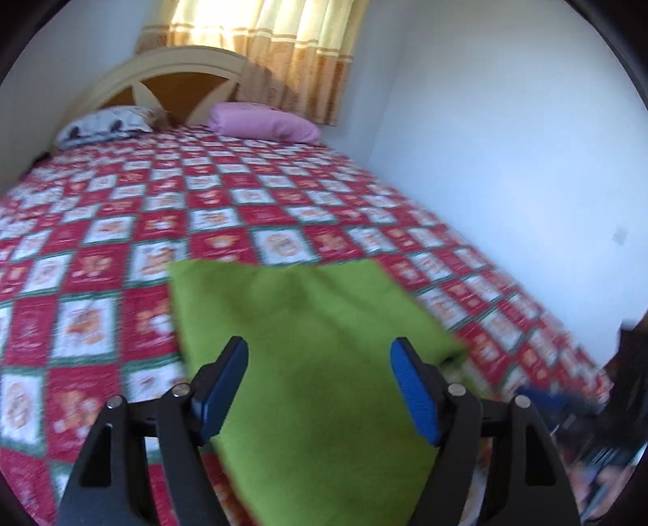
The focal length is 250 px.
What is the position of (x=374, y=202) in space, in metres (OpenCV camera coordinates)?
(0.168, -0.209, 0.673)

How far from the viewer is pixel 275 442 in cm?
12.6

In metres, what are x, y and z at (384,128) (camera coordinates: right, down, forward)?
(0.600, -1.290, 1.835)

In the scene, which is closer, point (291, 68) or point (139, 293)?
point (139, 293)

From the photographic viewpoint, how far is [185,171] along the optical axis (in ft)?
1.784

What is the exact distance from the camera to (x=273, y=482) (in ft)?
0.348

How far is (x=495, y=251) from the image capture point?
1.201m

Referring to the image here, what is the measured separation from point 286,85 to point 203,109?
1.833 feet

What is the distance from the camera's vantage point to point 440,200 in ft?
4.994

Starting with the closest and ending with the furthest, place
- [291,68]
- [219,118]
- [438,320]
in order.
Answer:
[438,320], [219,118], [291,68]

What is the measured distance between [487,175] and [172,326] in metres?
1.663

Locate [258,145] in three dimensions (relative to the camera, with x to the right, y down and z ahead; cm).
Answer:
(-24.5, -56.3, 93.9)

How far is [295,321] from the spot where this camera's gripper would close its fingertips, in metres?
0.086

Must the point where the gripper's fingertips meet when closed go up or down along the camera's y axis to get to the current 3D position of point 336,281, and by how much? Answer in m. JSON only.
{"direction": "up", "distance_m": 0.029}

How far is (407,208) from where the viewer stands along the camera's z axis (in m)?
0.712

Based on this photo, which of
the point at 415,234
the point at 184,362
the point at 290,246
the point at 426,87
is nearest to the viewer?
the point at 184,362

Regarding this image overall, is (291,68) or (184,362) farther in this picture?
(291,68)

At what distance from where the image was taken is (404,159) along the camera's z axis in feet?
5.677

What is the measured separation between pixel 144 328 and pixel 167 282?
2.83 inches

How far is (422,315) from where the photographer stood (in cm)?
25.1

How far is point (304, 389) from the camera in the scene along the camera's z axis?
16.0 centimetres

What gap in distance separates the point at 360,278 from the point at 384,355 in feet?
0.365

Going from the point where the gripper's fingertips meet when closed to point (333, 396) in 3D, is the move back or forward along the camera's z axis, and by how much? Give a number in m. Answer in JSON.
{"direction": "forward", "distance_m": 0.030}

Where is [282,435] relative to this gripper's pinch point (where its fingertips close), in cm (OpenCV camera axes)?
(-2.1, 6.4, 0.0)

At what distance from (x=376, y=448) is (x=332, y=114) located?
1.929 meters

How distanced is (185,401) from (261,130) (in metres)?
1.207
